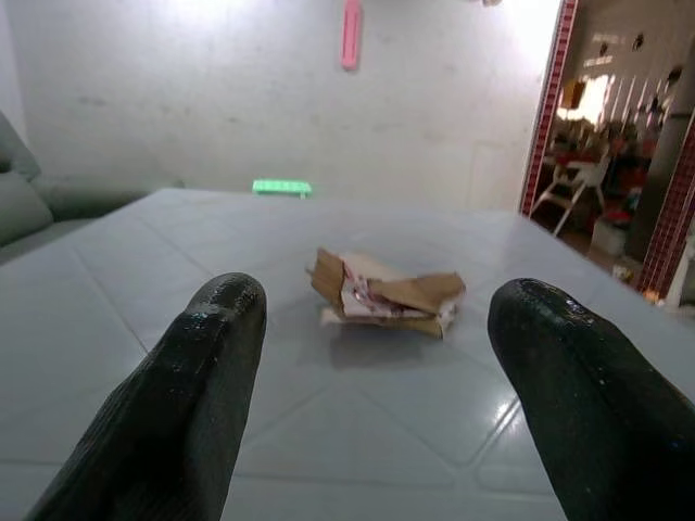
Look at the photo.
Q1. Tell me how far into the scene pixel (x=364, y=215) sits, measured from the camera. I need it in inches.
A1. 34.4

Q2. Looking at this photo, is pixel (x=154, y=214) farther from the camera than pixel (x=89, y=279)? Write 1 for yes and 0 for no.
A2. 1

Q3. What is the depth value of pixel (x=411, y=446), in inches?
A3. 10.4

Q4. Depth to pixel (x=22, y=310), please. I need it in inches.
A4. 15.2

Q5. Depth of pixel (x=225, y=465) from the viewer, in inches?
A5. 2.9

Q6. Find the real distance, not the image one, between pixel (x=364, y=215) and pixel (x=411, y=446). I need it in inches.
A6. 25.2

Q7. How far from the camera would you say pixel (x=434, y=383) is, in inches?
A7. 13.1

